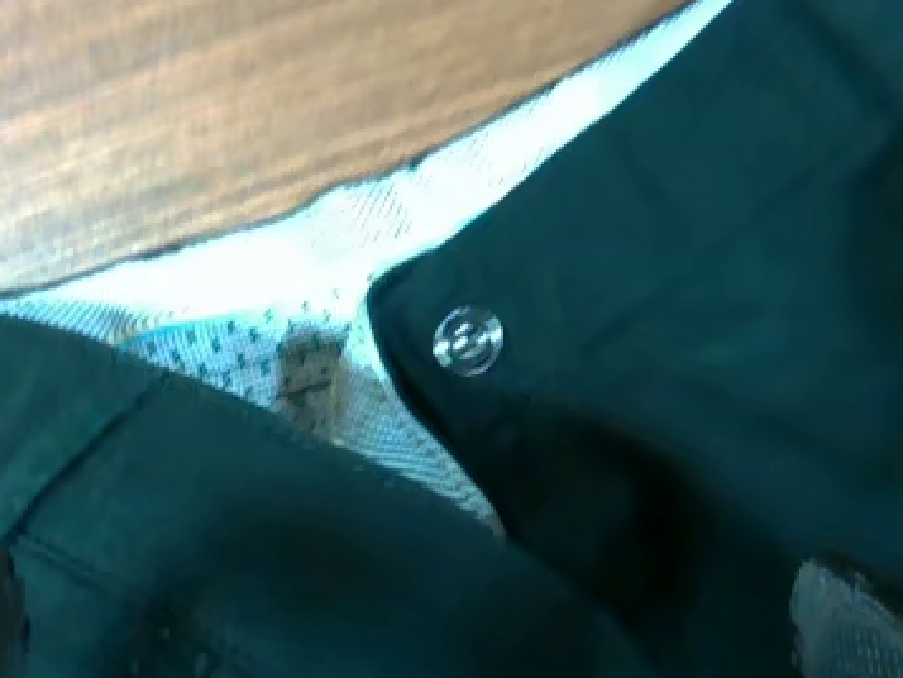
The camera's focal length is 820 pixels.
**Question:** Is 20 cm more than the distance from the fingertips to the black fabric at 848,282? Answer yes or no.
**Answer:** yes

